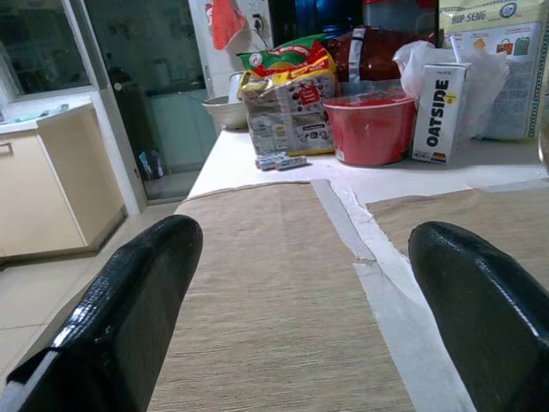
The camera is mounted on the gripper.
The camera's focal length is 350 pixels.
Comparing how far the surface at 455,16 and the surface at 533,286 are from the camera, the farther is the surface at 455,16.
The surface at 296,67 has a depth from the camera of 53.3 centimetres.
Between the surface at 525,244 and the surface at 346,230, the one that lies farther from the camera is the surface at 346,230.
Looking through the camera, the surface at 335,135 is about 47.9 centimetres away.
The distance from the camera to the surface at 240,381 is 18.6 centimetres.
